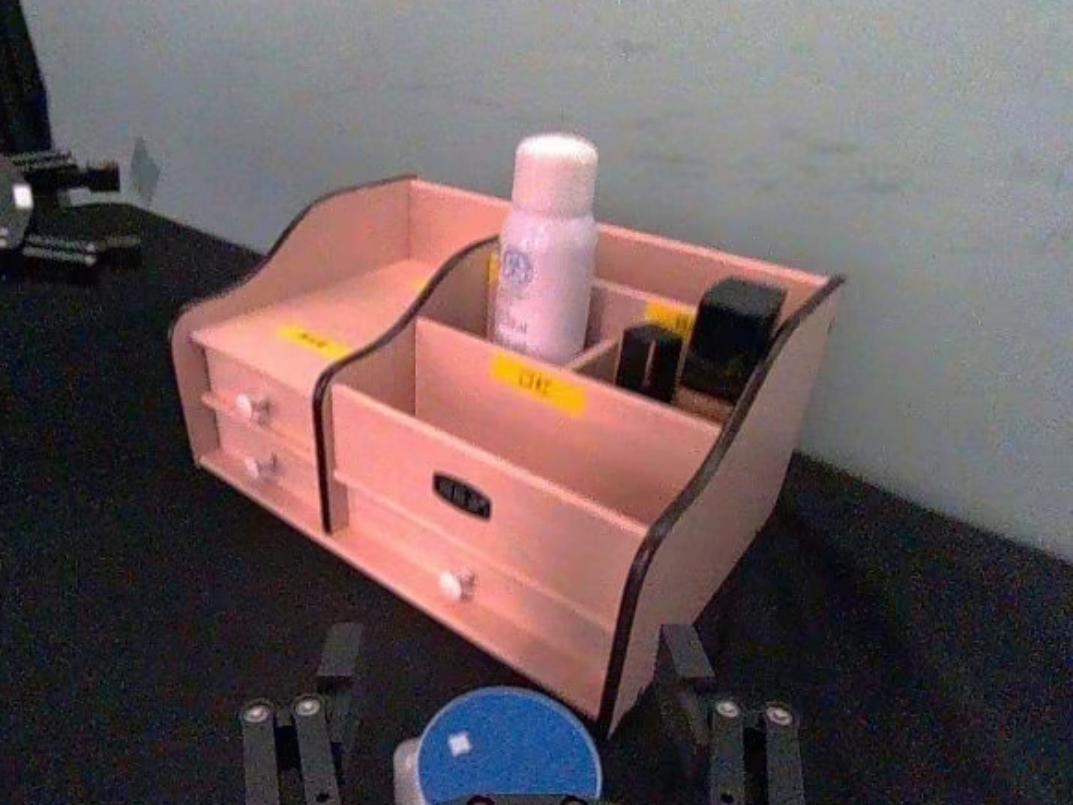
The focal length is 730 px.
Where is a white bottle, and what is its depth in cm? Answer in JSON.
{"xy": [549, 231], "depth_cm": 31.2}
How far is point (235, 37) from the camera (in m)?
0.664
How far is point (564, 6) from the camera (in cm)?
45.6
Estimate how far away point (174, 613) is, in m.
0.327
